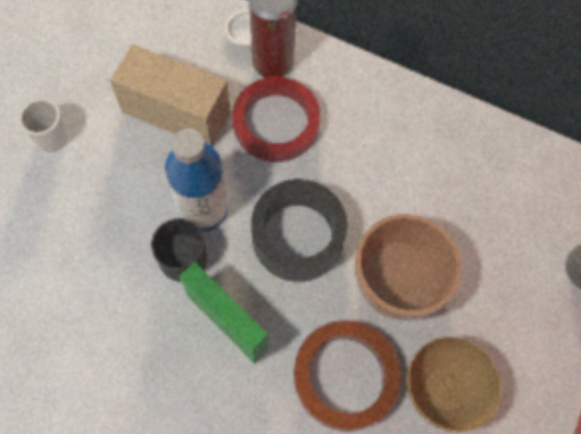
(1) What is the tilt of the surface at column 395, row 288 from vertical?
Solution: 90 deg
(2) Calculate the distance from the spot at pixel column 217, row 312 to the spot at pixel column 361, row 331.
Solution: 0.155 m
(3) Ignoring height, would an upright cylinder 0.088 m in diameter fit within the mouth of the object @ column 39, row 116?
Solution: No
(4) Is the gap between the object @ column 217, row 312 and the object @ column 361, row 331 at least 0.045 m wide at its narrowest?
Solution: No
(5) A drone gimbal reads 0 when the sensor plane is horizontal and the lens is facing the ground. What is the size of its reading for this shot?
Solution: 21 deg
